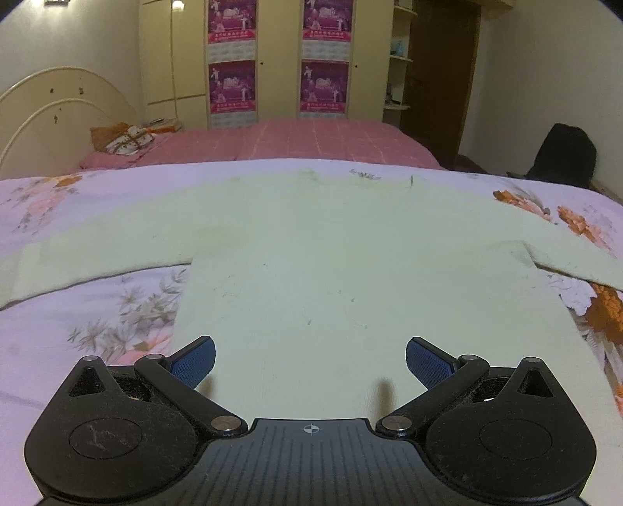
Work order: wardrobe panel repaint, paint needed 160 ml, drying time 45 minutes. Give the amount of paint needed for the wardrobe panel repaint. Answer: 160 ml
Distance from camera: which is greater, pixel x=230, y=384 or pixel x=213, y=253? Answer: Pixel x=213, y=253 is more distant.
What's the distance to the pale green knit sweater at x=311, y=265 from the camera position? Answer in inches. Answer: Depth: 9.4 inches.
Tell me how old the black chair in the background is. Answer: Can't tell from the photo.
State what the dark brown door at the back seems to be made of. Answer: Seems to be wood.
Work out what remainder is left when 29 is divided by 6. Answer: The remainder is 5.
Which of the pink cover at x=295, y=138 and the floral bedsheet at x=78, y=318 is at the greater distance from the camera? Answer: It would be the pink cover.
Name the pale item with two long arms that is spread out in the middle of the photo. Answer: It is a long-sleeved top laid out flat.
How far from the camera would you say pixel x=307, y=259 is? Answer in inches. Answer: Pixel x=307, y=259 sits about 9.6 inches away.
